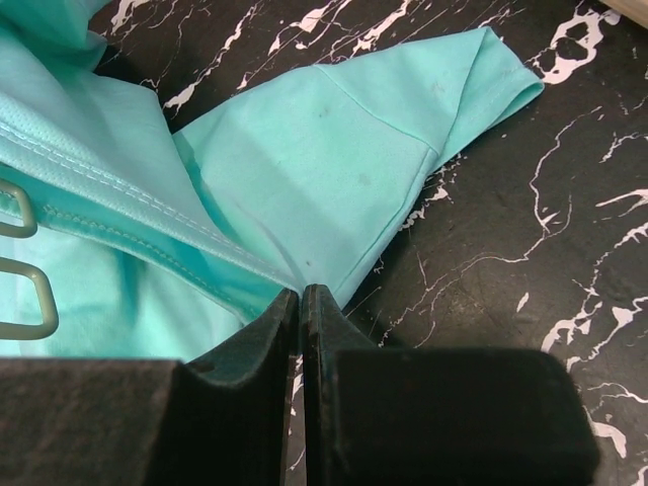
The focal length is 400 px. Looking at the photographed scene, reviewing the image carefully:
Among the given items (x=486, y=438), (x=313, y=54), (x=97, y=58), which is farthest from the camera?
(x=97, y=58)

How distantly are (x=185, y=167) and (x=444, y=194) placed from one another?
16.8 cm

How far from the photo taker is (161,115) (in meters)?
0.284

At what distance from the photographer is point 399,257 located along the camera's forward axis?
211mm

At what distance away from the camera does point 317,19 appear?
0.872ft

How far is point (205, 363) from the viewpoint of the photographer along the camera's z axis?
2.98 inches

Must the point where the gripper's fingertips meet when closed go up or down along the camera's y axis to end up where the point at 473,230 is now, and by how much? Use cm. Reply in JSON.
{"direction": "up", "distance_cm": 2.5}

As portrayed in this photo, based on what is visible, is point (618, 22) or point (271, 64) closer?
point (618, 22)

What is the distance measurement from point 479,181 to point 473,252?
0.037 meters

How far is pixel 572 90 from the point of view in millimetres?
198

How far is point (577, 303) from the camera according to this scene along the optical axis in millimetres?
178

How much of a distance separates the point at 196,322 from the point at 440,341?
147 millimetres

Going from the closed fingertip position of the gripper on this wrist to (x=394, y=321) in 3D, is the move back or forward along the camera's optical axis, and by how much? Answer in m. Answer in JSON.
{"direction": "forward", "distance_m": 0.055}

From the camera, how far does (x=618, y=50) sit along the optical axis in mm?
195

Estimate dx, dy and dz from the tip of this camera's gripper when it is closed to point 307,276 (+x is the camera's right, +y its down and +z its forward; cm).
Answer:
(-0.1, -0.1, 6.4)

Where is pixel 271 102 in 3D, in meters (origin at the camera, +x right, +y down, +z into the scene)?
(-0.033, -0.090, 0.250)

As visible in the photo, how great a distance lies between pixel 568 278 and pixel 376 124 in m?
0.124

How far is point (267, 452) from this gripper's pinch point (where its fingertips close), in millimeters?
71

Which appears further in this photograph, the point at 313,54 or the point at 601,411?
the point at 313,54

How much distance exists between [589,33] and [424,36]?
3.33 inches

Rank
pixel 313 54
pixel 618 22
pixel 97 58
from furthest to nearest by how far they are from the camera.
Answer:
pixel 97 58, pixel 313 54, pixel 618 22

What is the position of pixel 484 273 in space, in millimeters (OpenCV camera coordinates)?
(78, 13, 194)

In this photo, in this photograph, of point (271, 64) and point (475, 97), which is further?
point (271, 64)

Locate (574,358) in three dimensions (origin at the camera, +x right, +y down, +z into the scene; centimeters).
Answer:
(11.0, 4.9, 17.3)

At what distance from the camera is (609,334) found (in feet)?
0.561

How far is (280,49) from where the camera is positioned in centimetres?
27.1

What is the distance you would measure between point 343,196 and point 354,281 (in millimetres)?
50
